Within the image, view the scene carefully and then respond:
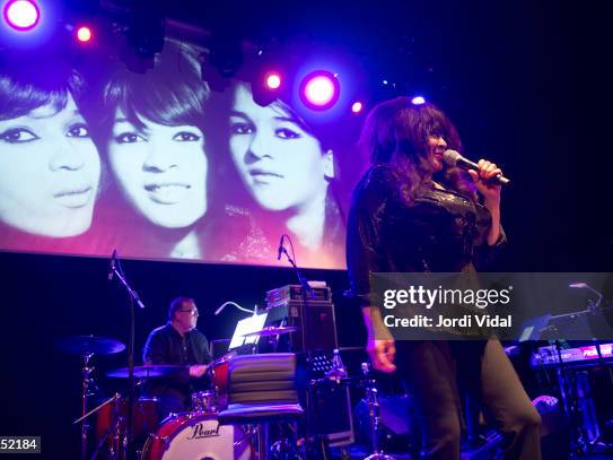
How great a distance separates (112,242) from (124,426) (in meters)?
1.63

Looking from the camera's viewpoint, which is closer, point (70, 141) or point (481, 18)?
point (70, 141)

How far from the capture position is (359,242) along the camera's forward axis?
2119 millimetres

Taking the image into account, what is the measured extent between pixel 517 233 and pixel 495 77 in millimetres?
2100

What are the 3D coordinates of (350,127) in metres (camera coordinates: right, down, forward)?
(0.53, -1.23, 6.76)

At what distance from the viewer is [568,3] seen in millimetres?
6136

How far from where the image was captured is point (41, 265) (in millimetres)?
5746

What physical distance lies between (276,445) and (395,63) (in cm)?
442

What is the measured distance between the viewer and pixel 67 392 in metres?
5.63

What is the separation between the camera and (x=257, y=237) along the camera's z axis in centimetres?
579

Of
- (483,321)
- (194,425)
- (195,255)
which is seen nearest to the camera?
(483,321)

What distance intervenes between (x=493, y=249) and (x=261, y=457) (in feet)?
9.91

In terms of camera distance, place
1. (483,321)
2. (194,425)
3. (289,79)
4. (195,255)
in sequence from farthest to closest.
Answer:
(289,79)
(195,255)
(194,425)
(483,321)

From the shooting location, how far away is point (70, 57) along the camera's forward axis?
542cm

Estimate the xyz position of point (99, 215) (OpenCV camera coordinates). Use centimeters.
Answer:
(-190, -13, 519)

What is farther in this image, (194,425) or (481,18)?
(481,18)

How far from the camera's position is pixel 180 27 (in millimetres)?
6047

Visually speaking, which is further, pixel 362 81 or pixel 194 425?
pixel 362 81

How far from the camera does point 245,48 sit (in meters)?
6.31

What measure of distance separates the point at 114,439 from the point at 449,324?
11.9 feet

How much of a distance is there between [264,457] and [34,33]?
4.30m

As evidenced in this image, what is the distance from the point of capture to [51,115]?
518 centimetres

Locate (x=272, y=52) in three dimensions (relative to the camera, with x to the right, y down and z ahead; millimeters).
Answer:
(-373, -1951, 6212)
